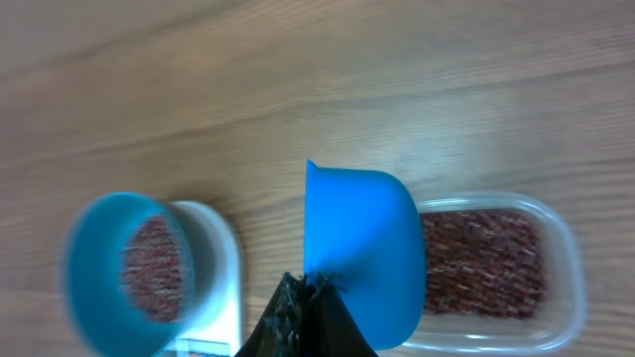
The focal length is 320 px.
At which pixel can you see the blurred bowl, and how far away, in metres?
[130,268], 0.369 metres

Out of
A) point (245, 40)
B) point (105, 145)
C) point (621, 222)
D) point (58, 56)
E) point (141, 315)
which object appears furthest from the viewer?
point (58, 56)

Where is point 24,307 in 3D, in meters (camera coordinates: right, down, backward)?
(-0.456, 0.206, -0.502)

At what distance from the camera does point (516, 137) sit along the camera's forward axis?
0.995 ft

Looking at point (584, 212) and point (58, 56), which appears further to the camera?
point (58, 56)

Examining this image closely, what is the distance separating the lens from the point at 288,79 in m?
0.39

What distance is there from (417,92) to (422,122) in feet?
0.11

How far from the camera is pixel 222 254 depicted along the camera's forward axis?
35.8 centimetres

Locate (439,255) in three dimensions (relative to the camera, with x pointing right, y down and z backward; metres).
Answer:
(0.113, 0.071, -0.292)

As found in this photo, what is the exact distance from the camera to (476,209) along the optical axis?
274mm

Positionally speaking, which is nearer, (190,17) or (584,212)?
(584,212)

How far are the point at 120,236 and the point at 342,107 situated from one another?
0.985ft

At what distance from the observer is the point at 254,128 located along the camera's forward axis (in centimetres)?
39.6

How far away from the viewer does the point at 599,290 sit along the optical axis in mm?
272

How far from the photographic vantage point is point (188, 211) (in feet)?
1.17

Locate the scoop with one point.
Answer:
(362, 247)

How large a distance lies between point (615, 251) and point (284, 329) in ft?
1.10

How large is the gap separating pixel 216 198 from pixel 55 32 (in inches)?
17.14

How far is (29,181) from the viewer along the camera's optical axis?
0.53m

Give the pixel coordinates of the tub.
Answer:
[487, 263]
